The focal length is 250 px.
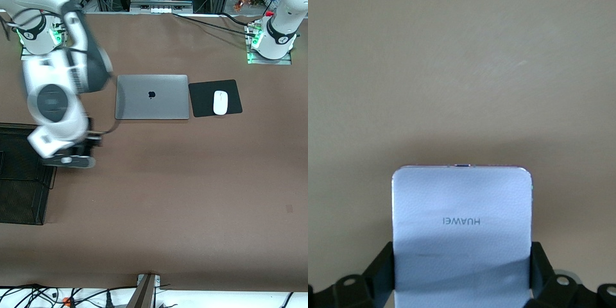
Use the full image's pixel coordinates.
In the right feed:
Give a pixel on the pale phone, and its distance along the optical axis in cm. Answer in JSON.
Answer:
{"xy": [461, 224], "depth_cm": 13.2}

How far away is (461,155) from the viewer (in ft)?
0.686

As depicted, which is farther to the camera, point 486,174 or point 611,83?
point 611,83

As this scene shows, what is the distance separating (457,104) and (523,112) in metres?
0.054

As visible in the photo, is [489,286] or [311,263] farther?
[311,263]

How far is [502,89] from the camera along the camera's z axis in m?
0.199

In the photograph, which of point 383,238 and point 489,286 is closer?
point 489,286

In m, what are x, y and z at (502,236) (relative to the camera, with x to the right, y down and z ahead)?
(0.022, 0.044, 0.131)

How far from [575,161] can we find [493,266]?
0.123 meters

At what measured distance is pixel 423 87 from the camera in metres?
0.201

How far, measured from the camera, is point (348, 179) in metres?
0.215

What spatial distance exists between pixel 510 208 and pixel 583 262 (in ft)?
0.482

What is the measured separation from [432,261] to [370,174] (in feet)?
0.356

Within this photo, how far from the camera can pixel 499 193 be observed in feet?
0.426

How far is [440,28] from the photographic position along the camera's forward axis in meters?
0.192

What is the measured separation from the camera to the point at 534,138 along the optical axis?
20.5 centimetres

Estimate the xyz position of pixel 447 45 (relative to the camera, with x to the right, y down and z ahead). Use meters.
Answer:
(-0.011, -0.084, 0.194)

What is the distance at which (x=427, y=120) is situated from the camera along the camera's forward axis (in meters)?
0.205
